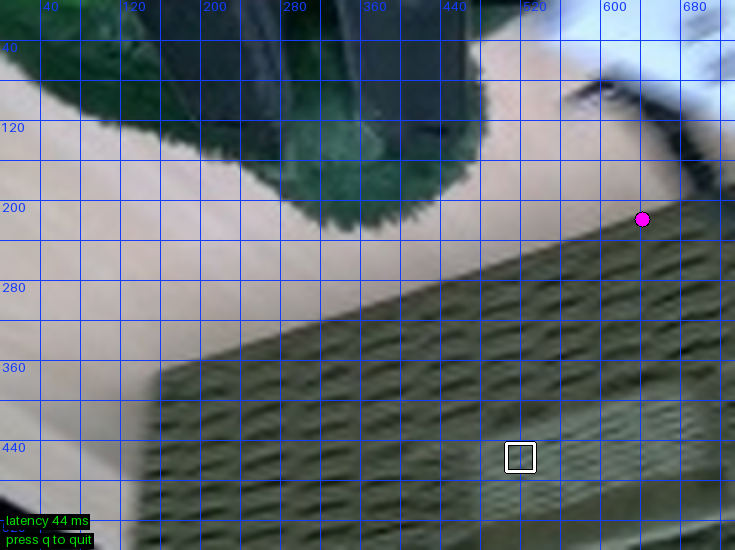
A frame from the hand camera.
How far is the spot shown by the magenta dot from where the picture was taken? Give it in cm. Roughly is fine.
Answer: Approximately 42 centimetres.
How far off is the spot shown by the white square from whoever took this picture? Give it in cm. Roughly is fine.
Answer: 40 centimetres from the camera.
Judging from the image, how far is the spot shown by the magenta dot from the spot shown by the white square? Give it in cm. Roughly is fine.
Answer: Just about 10 centimetres.
